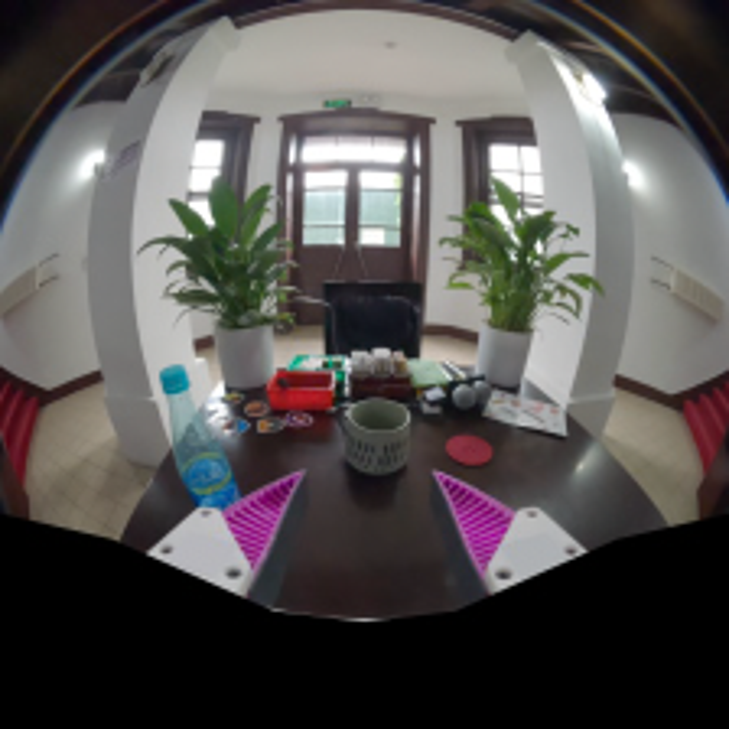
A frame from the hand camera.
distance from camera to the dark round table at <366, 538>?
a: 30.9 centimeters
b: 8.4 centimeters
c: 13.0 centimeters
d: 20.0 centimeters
a: 30.9 centimeters
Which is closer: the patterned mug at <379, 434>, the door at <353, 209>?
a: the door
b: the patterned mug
b: the patterned mug
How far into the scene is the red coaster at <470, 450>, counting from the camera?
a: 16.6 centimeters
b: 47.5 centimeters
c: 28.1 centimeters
b: 47.5 centimeters
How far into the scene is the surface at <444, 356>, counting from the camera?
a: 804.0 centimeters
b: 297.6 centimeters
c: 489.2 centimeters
b: 297.6 centimeters
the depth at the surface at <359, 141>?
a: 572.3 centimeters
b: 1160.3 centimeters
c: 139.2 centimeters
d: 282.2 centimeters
d: 282.2 centimeters
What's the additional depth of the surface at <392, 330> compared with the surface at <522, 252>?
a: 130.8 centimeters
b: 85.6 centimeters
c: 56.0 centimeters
c: 56.0 centimeters
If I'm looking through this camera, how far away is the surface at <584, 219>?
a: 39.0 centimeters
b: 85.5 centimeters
b: 85.5 centimeters
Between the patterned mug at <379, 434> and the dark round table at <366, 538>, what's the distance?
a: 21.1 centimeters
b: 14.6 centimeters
b: 14.6 centimeters
